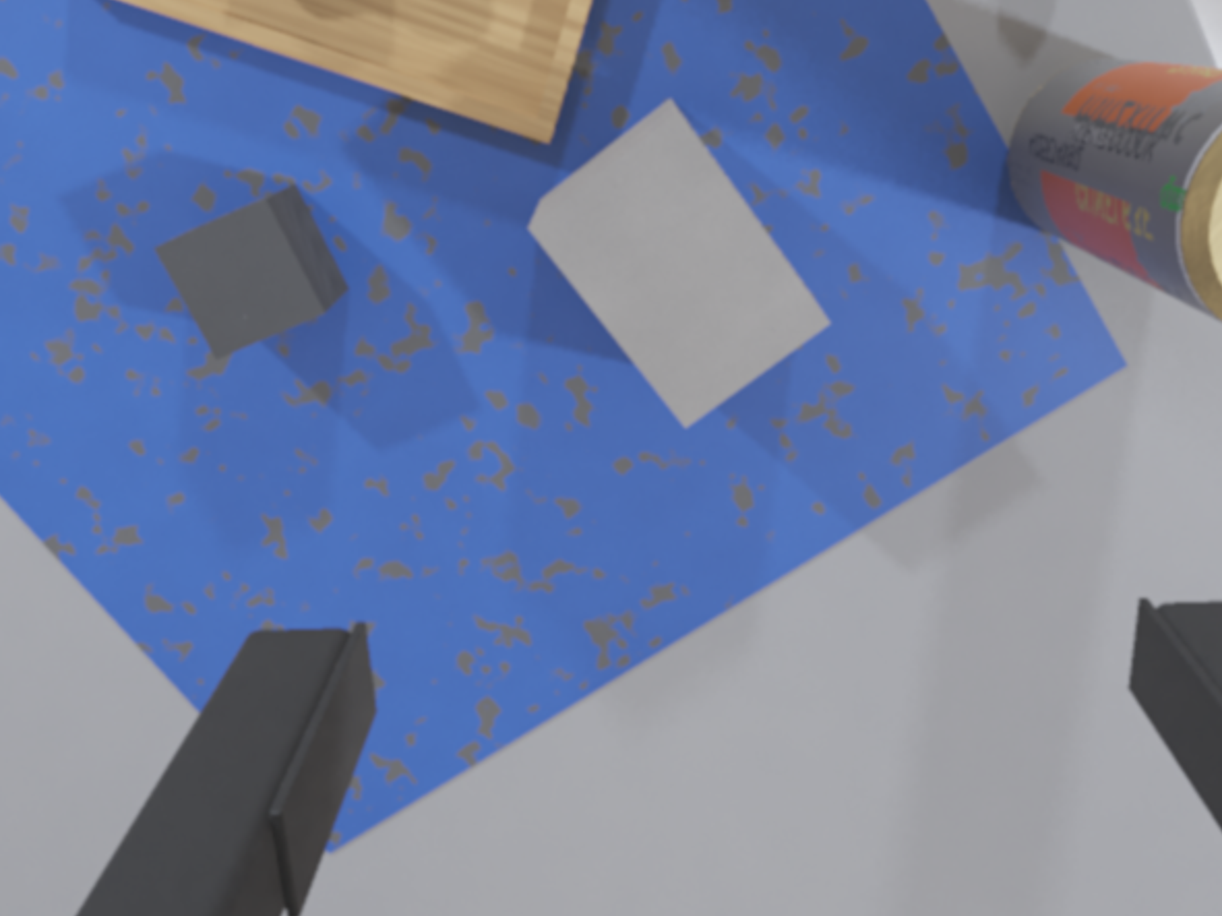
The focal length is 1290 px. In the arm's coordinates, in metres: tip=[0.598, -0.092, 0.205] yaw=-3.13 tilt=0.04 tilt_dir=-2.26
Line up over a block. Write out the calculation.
Block: pixel (677, 265)
Spot straight below the gripper: (677, 276)
Error right in the picture: about 0.000 m
Error up in the picture: about 0.003 m
Picture right, in the arm's axes = (cos(yaw), sin(yaw)) = (cos(-3.13), sin(-3.13)) = (-1.000, -0.012)
Picture up, in the arm's axes = (-sin(yaw), cos(yaw)) = (0.012, -1.000)
Move = error right * picture right + error up * picture up = 0.000 * (-1.000, -0.012) + 0.003 * (0.012, -1.000) = (0.000, -0.003) m
Target = tip + move = (0.598, -0.092) + (0.000, -0.003) = (0.598, -0.095) m
Distance to move = sqrt(0.000^2 + (-0.003)^2) = 0.003 m
Lined up before the move (within 0.02 m)? 0.003 < 0.02, so yes
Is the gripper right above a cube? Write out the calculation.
Cube: pixel (253, 271)
Spot straight below the gripper: (677, 276)
Error right in the picture: about -0.115 m
Error up in the picture: about 0.001 m
Picture right, in the arm's axes = (cos(yaw), sin(yaw)) = (cos(-3.13), sin(-3.13)) = (-1.000, -0.012)
Picture up, in the arm's axes = (-sin(yaw), cos(yaw)) = (0.012, -1.000)
Move = error right * picture right + error up * picture up = -0.115 * (-1.000, -0.012) + 0.001 * (0.012, -1.000) = (0.115, 0.000) m
Target = tip + move = (0.598, -0.092) + (0.115, 0.000) = (0.713, -0.092) m
Distance to move = sqrt(0.115^2 + 0.000^2) = 0.115 m
Lined up (within 0.02 m)? 0.115 >= 0.02, so no
